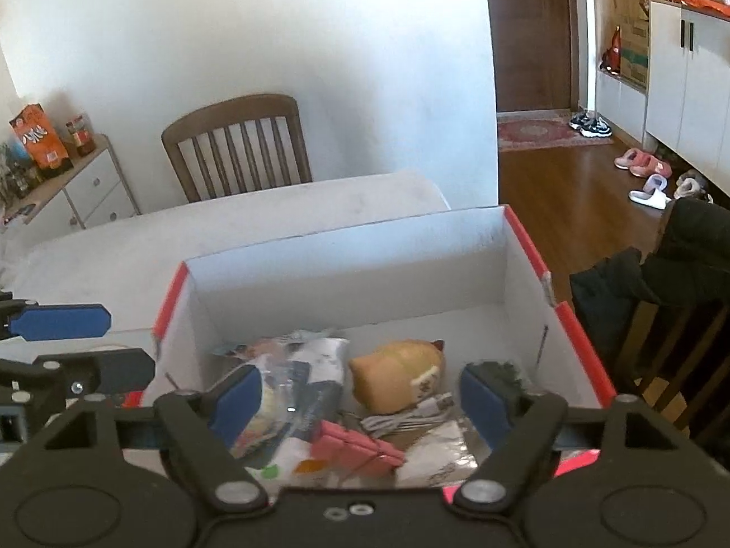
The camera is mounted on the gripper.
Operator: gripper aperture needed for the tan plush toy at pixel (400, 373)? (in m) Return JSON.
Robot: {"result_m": 0.069}
